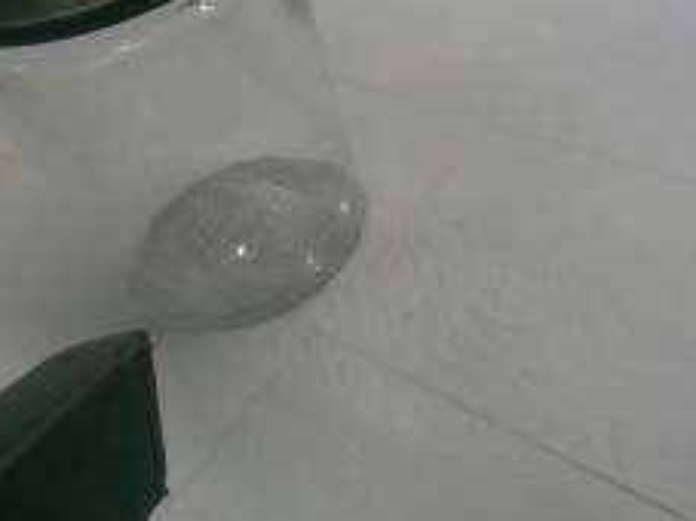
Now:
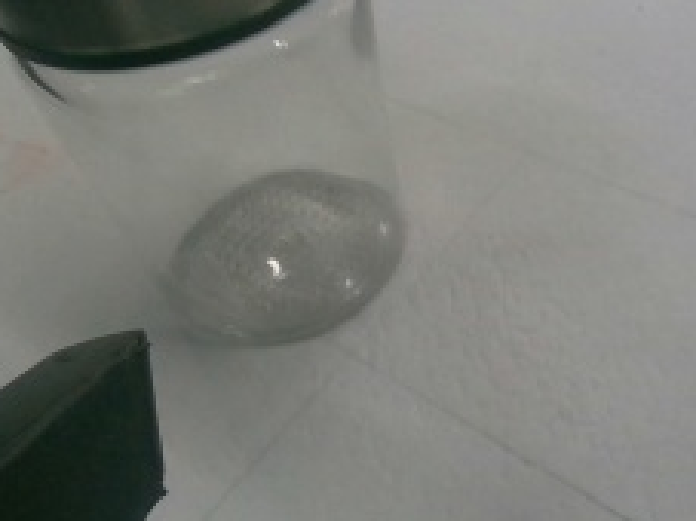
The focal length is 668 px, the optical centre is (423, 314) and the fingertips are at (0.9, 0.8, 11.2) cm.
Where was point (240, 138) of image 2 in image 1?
[178, 113]
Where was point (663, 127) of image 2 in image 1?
[622, 88]
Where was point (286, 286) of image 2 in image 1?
[248, 268]
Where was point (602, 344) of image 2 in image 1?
[565, 303]
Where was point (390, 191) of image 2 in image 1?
[346, 167]
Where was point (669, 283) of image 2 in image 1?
[631, 239]
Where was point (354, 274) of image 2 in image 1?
[315, 252]
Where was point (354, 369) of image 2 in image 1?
[316, 344]
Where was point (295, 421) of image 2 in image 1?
[260, 399]
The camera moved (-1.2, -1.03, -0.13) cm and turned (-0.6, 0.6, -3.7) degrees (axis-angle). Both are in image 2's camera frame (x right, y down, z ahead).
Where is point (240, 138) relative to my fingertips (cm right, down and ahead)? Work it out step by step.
Match in image 1: (178, 113)
Lens distortion: small
Without the rotation = (178, 113) rotated by (0.6, -0.6, 3.7) degrees = (183, 89)
Shift in x = 183 - 240 = -57 px
Pixels from centre = 183 - 423 = -240 px
Depth = (focal length * move right - pixels from centre * move ahead) / shift = (668 * (-1.2) - (-240) * (-0.13)) / (-57) = (-801.6 - 31.2) / (-57) = -832.8 / (-57) = 14.6 cm
Right of the camera = (x - centre x) * depth / focal length = (240 - 423) * 14.6 / 668 = -4.0 cm
Down from the camera = (y - centre y) * depth / focal length = (138 - 314) * 14.6 / 668 = -3.8 cm
From the fingertips = (right, down, depth) - fingertips = (-4.0, -3.8, 14.6) - (0.9, 0.8, 11.2) = (-4.9, -4.6, 3.4) cm
Would closing now pinch that exact spot? no
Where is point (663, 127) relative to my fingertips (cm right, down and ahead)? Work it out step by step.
Match in image 1: (622, 88)
Lens distortion: small
Without the rotation = (622, 88) rotated by (0.6, -0.6, 3.7) degrees = (629, 94)
Shift in x = 629 - 663 = -34 px
Pixels from centre = 629 - 423 = 206 px
Depth = (focal length * move right - pixels from centre * move ahead) / shift = (668 * (-1.2) - 206 * (-0.13)) / (-34) = (-801.6 - (-26.78)) / (-34) = -774.82 / (-34) = 22.8 cm
Right of the camera = (x - centre x) * depth / focal length = (663 - 423) * 22.8 / 668 = 8.2 cm
Down from the camera = (y - centre y) * depth / focal length = (127 - 314) * 22.8 / 668 = -6.4 cm
From the fingertips = (right, down, depth) - fingertips = (8.2, -6.4, 22.8) - (0.9, 0.8, 11.2) = (7.3, -7.2, 11.6) cm
Would closing now pinch that exact spot? no
